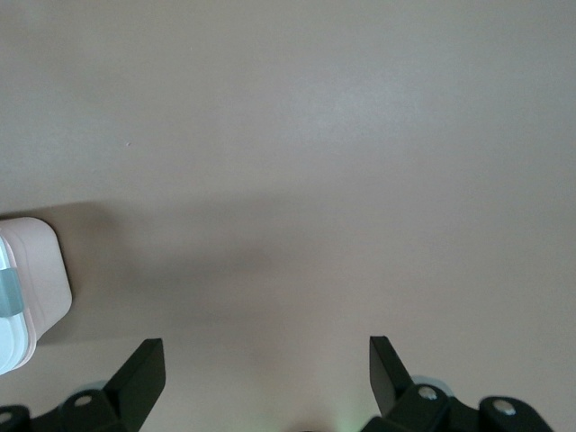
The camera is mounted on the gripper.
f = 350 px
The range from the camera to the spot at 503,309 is 630 millimeters.
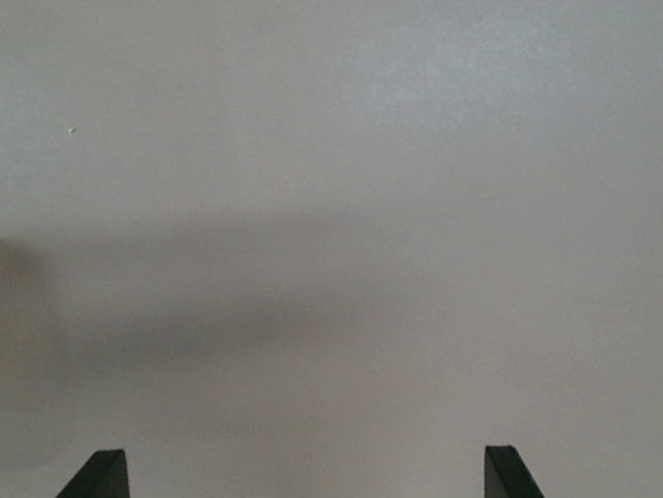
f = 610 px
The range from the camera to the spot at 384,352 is 631 millimeters.
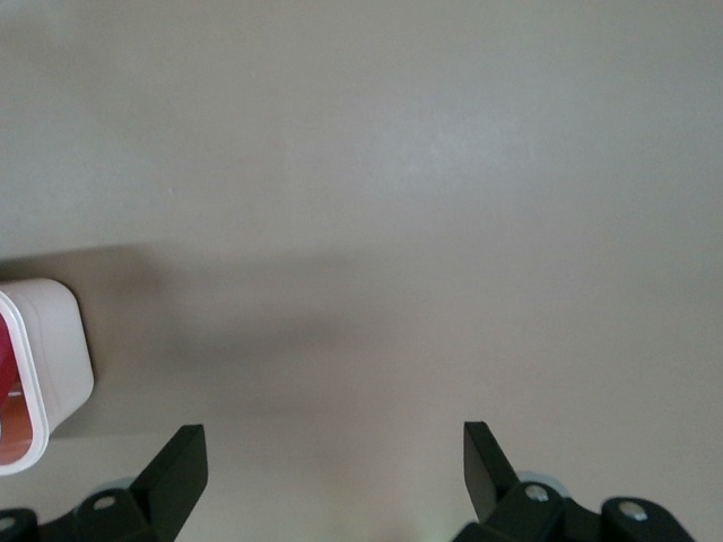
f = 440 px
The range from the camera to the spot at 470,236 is 594 millimeters.
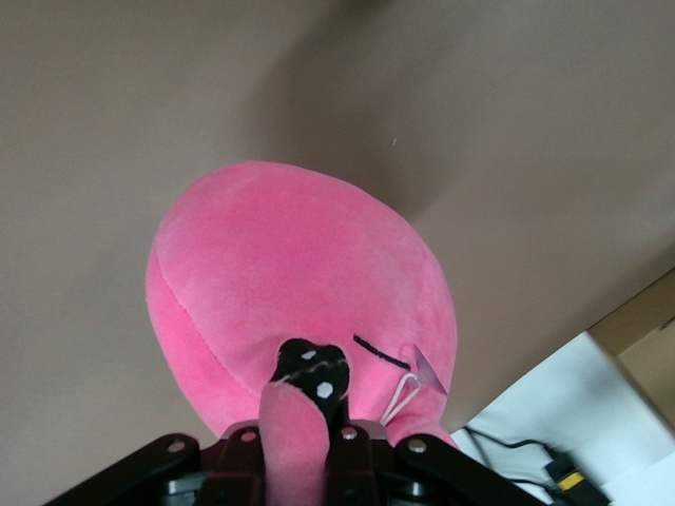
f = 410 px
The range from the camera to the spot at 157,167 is 419 millimeters.
